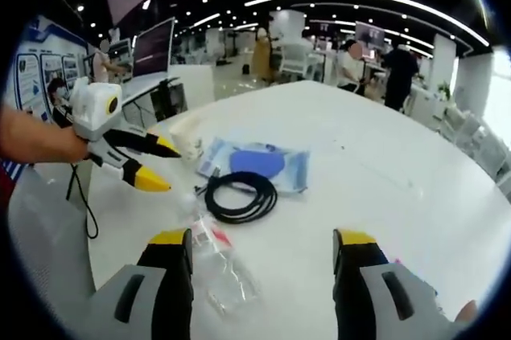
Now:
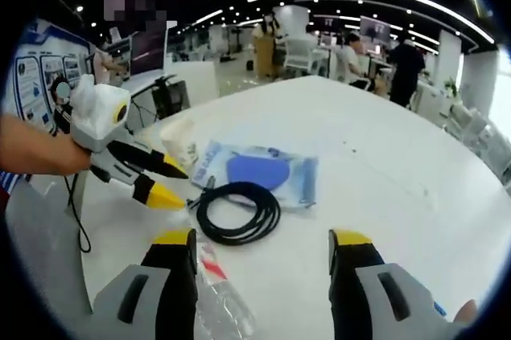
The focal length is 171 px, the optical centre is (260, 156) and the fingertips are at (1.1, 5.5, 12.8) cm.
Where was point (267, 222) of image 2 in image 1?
[266, 204]
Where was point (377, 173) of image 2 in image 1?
[365, 167]
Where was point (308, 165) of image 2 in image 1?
[301, 157]
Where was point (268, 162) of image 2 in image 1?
[266, 156]
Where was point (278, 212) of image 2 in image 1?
[275, 196]
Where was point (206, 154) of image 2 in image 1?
[211, 149]
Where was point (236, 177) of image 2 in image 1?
[237, 167]
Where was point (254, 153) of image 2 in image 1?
[253, 148]
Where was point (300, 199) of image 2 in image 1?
[294, 186]
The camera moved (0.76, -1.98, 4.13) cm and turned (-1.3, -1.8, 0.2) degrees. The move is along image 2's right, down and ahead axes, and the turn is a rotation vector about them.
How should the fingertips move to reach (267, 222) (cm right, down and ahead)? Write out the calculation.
Same point in image 1: (266, 204)
Lens distortion: too large to triangulate
Depth by eye ≈ 20.6 cm
Right of the camera ≈ 0.9 cm
Down from the camera ≈ 8.4 cm
Offset = (right, down, depth) - fingertips = (0.9, 8.4, 20.6) - (1.1, 5.5, 12.8) = (-0.2, 2.9, 7.8) cm
Between the fingers? no
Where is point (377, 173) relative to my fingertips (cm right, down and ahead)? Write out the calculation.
Same point in image 1: (365, 167)
Lens distortion: too large to triangulate
Depth by eye ≈ 28.0 cm
Right of the camera ≈ 23.0 cm
Down from the camera ≈ 3.3 cm
Offset = (right, down, depth) - fingertips = (23.0, 3.3, 28.0) - (1.1, 5.5, 12.8) = (21.9, -2.2, 15.2) cm
Between the fingers? no
